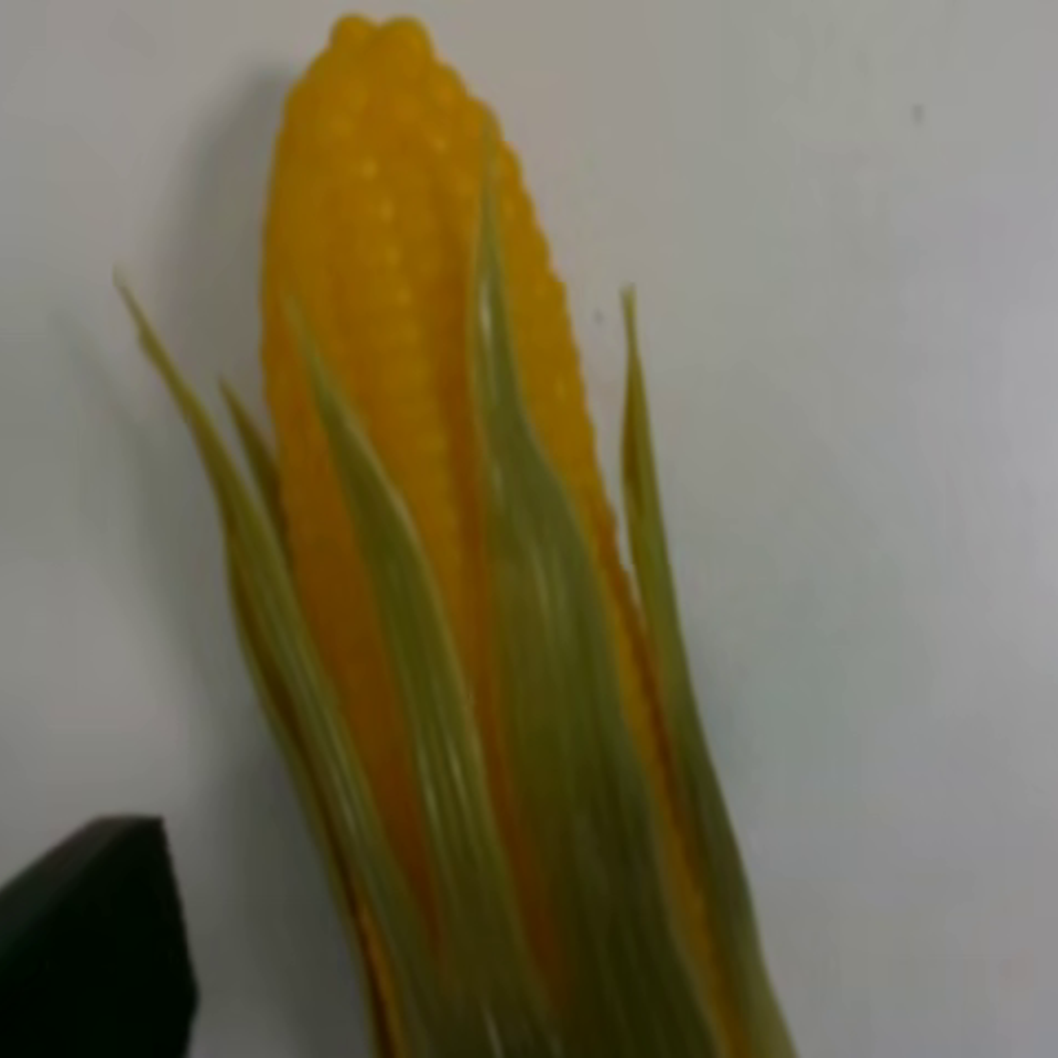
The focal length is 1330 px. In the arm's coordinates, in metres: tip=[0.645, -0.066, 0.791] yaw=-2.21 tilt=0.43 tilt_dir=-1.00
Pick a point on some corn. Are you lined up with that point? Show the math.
Corn: at (466, 640)
Where the gripper would land: (633, 828)
Gap right in the picture ≈ -0.017 m
Gap up in the picture ≈ 0.019 m
Picture right, in the arm's axes = (cos(yaw), sin(yaw)) = (cos(-2.21), sin(-2.21)) = (-0.597, -0.803)
Picture up, in the arm's axes = (-sin(yaw), cos(yaw)) = (0.803, -0.597)
Move = gap right × picture right + gap up × picture up = -0.017 × (-0.597, -0.803) + 0.019 × (0.803, -0.597) = (0.025, 0.002) m
New position = tip + move = (0.645, -0.066) + (0.025, 0.002) = (0.670, -0.064) m
Length of the move = √(0.025² + 0.002²) = 0.025 m
Lined up (within 0.02 m)? 0.025 ≥ 0.02, so no
